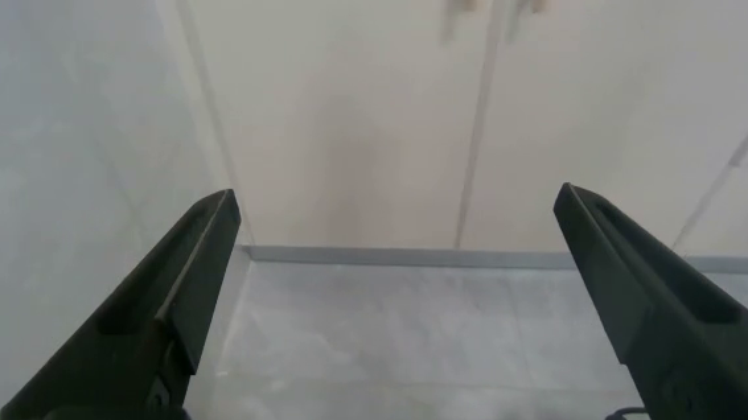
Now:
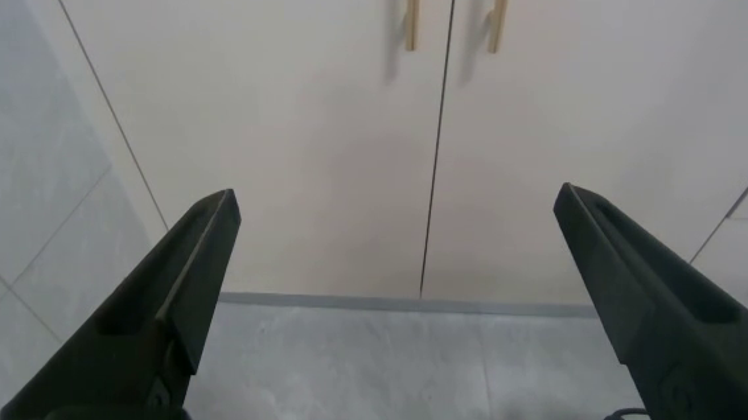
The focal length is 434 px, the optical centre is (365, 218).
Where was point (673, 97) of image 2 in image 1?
[687, 51]
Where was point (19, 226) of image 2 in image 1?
[138, 164]
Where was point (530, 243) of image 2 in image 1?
hidden
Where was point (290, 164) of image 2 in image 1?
[353, 119]
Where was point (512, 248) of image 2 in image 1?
[542, 198]
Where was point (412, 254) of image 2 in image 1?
[454, 205]
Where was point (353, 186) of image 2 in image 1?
[407, 139]
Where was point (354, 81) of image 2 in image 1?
[417, 41]
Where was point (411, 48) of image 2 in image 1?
[468, 8]
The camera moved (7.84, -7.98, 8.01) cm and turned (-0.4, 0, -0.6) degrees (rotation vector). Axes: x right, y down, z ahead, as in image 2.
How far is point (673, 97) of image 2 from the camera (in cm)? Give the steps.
Same point in image 1: (687, 51)
Lens distortion: small
With the camera's turn undone = (687, 51) rotated by (0.4, 0, 0.6) degrees = (690, 51)
Parallax in y = 51 − 97 = -46 px
Pixels from centre = 51 − 218 = -167 px
Depth = (focal length × move down − pixels from centre × move ahead) / parallax = (434 × (-7.98) − (-167) × 8.01) / (-46) = (-3463.32 − (-1337.67)) / (-46) = -2125.65 / (-46) = 46.2 cm
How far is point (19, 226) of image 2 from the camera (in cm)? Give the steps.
Same point in image 1: (138, 164)
Lens distortion: small
With the camera's turn undone = (138, 164) rotated by (0.4, 0, 0.6) degrees = (138, 159)
Parallax in x = 138 − 19 = 119 px
Pixels from centre = 138 − 365 = -227 px
Depth = (focal length × move right − pixels from centre × move ahead) / parallax = (434 × 7.84 − (-227) × 8.01) / 119 = (3402.56 − (-1818.27)) / 119 = 5220.83 / 119 = 43.9 cm
